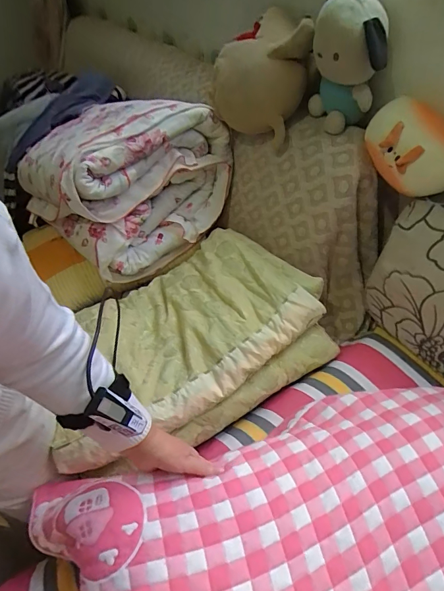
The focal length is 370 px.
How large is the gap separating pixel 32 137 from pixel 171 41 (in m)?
0.579

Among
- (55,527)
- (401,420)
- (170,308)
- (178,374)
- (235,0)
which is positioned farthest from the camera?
(235,0)

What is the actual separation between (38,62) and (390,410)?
1.904 meters

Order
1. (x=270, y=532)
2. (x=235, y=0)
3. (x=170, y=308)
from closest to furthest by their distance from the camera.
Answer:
(x=270, y=532), (x=170, y=308), (x=235, y=0)

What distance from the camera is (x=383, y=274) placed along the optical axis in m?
0.746

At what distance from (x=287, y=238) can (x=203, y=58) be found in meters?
0.751

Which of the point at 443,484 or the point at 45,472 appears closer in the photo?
the point at 443,484

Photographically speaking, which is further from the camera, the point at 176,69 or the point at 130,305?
the point at 176,69

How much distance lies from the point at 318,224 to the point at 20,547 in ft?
2.976

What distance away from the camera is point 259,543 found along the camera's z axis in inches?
17.13

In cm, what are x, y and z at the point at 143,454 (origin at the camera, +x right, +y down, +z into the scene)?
(-10.7, 21.5, 50.2)

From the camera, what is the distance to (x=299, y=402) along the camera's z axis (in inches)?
27.53

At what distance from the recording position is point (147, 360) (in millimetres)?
709

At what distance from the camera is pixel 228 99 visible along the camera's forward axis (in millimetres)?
852

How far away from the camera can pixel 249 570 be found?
417 millimetres

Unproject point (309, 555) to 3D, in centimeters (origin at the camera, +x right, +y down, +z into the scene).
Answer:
(10.2, 30.1, 42.9)

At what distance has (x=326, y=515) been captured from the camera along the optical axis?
0.457 meters

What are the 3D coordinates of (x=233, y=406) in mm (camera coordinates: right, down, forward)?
(22, 207, 692)

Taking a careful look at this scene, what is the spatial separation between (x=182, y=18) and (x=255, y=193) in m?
0.774

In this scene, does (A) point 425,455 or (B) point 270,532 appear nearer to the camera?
(B) point 270,532

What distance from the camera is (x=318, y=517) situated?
45.5cm

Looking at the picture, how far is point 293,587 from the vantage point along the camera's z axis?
0.411 m

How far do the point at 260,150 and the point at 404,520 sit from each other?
2.493 feet
